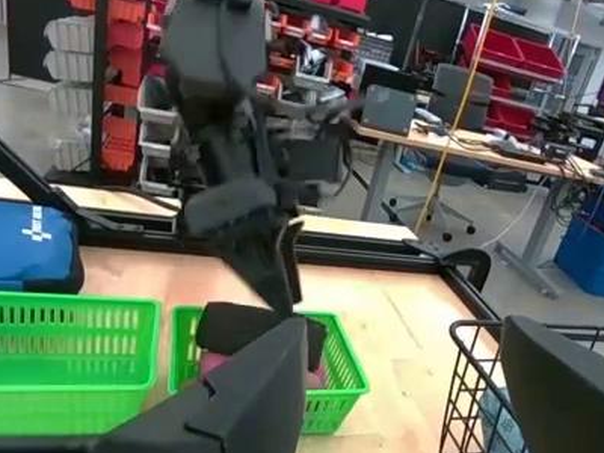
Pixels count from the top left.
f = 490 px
Would the gripper still be short of the green bin @ [18, 364] after advancing 48 cm in the direction it points? (yes/no)
No.
Tell me the sideways offset of the green bin @ [18, 364] relative to the end effector. (in cm) Digits only. Count left as positive.
+28.3
How much do I need to move up or down, in my own frame, to center the gripper on the green bin @ [18, 364] in cm? Digits only. Count down as positive.
+16.5
